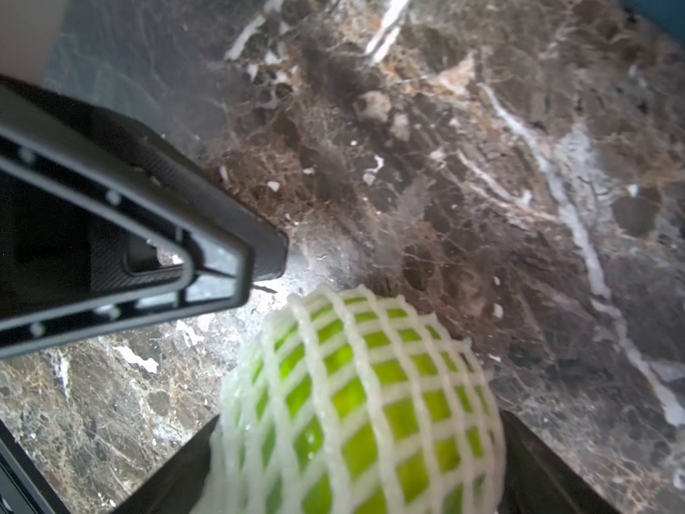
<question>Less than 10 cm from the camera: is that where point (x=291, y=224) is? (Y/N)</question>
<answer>N.</answer>
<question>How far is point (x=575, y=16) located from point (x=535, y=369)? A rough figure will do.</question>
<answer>13 cm.</answer>
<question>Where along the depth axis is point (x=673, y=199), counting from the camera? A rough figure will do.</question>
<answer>10 cm.</answer>
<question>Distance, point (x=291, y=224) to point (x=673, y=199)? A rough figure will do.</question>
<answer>16 cm.</answer>
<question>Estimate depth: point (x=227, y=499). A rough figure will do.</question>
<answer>7 cm.</answer>
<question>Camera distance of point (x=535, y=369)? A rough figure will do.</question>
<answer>12 cm.</answer>
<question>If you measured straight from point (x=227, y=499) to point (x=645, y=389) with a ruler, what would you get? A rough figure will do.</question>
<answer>15 cm.</answer>
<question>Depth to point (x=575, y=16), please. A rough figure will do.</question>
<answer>11 cm.</answer>
